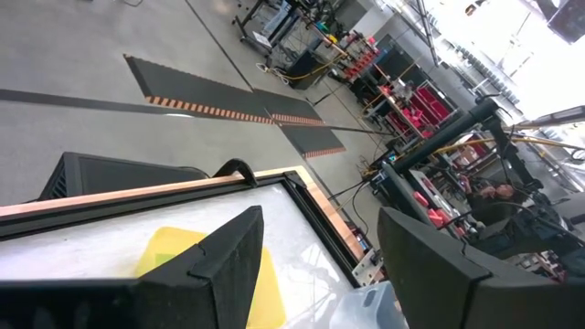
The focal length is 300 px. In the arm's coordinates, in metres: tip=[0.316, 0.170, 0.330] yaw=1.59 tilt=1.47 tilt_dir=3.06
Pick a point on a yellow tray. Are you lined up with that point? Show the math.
Yellow tray: at (171, 241)
Spot straight below the gripper: below the picture
Offset right in the picture ~ 0.006 m
Offset up in the picture ~ 0.203 m
Picture right, in the arm's axes = (cos(yaw), sin(yaw)) = (cos(1.59), sin(1.59)) = (-0.019, 1.000)
Picture up, in the arm's axes = (-sin(yaw), cos(yaw)) = (-1.000, -0.019)
Move = offset right * picture right + offset up * picture up = 0.006 * (-0.019, 1.000) + 0.203 * (-1.000, -0.019) = (-0.203, 0.002) m
New position = tip + move = (0.316, 0.170) + (-0.203, 0.002) = (0.113, 0.172) m
Distance to move = sqrt((-0.203)**2 + 0.002**2) = 0.203 m
Lined up (within 0.02 m)? 0.203 >= 0.02, so no
